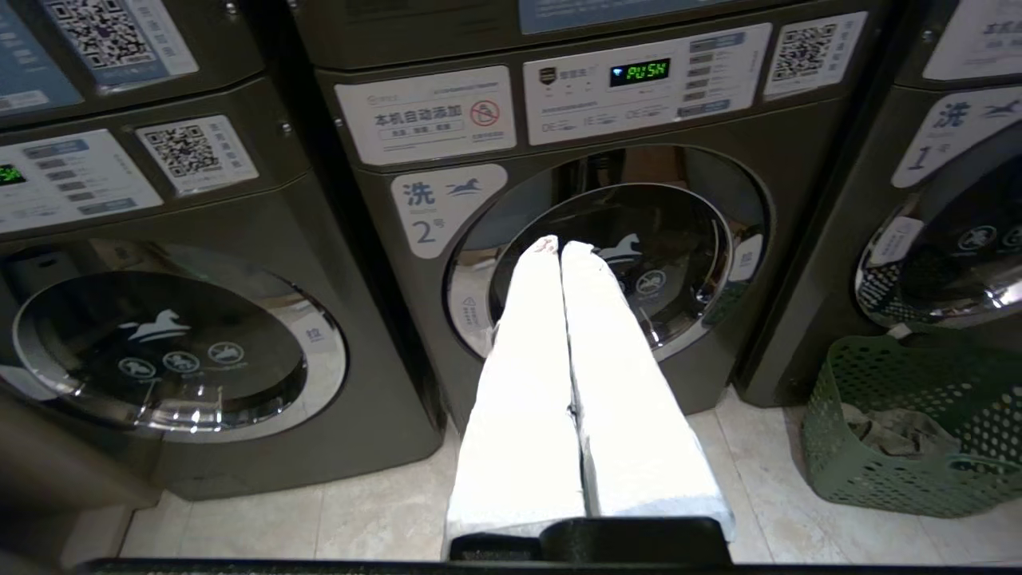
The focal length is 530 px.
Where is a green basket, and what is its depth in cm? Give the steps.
Position in the image: (956, 382)
Edges: (912, 346), (912, 513)
Size in the image = 513 - 346 = 167 px
True size ≈ 35.4 cm
Depth = focal length * true size / size in the image = 530 * 35.4 / 167 = 112.3 cm
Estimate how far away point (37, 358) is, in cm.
83.8
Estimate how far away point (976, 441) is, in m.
1.115
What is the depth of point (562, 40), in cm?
55.7
